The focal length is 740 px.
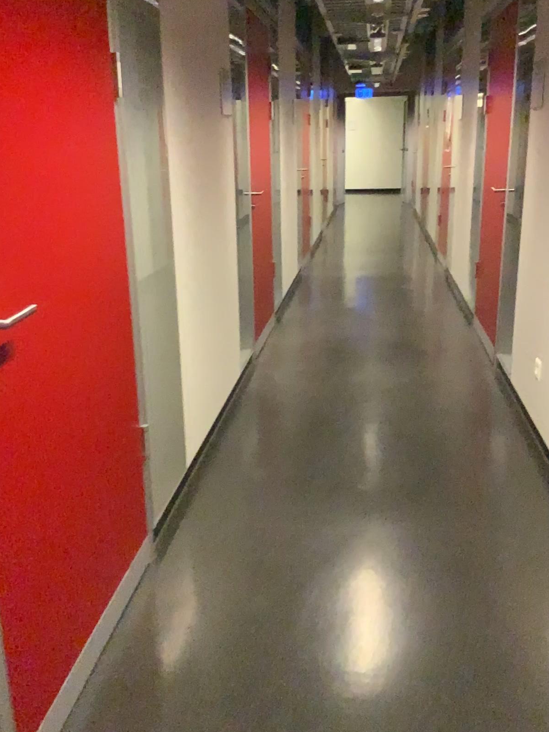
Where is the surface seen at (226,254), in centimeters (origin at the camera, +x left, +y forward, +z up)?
(26, 407, 62)

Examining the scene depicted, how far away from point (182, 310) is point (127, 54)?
104cm

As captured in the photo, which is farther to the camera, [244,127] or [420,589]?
[244,127]

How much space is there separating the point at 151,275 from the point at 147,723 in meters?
1.35

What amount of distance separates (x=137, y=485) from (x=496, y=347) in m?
2.74

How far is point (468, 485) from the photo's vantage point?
301 cm

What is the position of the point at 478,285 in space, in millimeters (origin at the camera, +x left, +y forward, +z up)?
(-1340, 4786, 526)

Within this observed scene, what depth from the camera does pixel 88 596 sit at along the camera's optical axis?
6.68ft

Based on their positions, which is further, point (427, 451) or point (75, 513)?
point (427, 451)

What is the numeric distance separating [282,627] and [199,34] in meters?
2.35

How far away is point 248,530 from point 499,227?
8.21 ft

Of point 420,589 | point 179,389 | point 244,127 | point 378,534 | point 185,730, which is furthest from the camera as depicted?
point 244,127

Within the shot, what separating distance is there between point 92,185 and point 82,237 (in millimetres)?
159

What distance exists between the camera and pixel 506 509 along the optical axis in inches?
111

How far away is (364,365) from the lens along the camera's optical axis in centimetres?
452

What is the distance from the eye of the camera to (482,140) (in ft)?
15.8

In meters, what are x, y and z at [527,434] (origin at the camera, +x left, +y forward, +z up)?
(-1.18, 3.44, -0.32)

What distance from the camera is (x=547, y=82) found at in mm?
2972

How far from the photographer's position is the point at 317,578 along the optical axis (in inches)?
95.4

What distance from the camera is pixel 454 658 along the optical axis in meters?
2.04

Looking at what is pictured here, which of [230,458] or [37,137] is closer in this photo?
[37,137]

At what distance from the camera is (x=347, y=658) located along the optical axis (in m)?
2.05

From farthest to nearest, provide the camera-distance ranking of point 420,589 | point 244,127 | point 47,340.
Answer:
point 244,127 > point 420,589 > point 47,340
